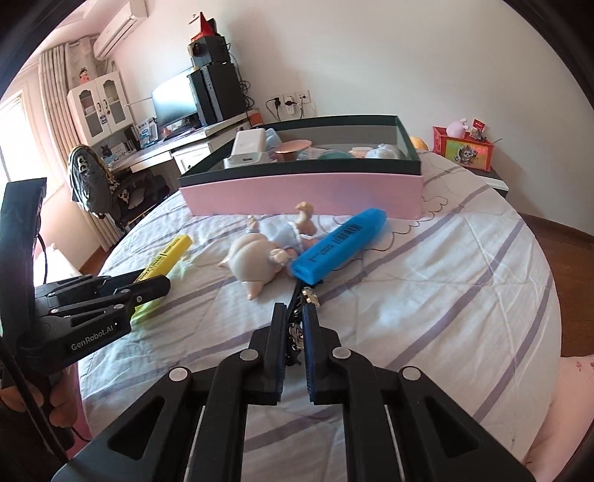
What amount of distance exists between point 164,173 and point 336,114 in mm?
1662

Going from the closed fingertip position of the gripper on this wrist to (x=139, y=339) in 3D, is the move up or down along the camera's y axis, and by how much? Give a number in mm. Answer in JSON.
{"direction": "down", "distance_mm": 34}

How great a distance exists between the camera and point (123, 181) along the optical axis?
133.9 cm

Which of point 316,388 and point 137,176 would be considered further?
point 137,176

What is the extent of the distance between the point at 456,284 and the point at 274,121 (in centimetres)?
149.3

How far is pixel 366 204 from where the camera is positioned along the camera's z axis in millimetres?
203

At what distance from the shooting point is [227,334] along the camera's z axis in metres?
0.144

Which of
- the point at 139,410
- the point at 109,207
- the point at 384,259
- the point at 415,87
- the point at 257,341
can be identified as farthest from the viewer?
the point at 109,207

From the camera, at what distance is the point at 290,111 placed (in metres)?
1.233

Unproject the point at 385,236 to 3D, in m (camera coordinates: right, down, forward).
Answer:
(0.080, -0.015, 0.185)

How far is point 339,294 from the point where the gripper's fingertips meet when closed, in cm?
4.0

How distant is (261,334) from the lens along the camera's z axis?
0.309ft

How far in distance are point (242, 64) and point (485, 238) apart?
160.8cm

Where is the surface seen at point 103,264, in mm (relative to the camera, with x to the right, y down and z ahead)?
(-1847, 102, 1664)

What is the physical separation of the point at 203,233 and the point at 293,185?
11.7 centimetres

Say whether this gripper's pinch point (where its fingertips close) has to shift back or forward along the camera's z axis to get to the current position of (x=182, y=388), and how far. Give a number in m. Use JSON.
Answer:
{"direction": "back", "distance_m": 0.072}

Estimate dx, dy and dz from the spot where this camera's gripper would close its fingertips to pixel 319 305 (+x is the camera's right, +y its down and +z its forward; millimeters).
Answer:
(17, -3, 18)

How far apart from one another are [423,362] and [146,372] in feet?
0.597

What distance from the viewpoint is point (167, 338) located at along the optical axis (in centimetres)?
14.7

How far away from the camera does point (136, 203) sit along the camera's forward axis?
1.460 m

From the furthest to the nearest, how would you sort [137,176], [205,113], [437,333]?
[137,176], [205,113], [437,333]

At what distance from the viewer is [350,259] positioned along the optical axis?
0.175 meters

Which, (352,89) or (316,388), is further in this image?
(352,89)

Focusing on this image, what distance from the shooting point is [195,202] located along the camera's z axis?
274mm

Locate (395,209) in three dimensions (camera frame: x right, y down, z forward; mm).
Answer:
(97, -42, 196)

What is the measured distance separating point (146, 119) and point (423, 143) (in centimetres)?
232.7
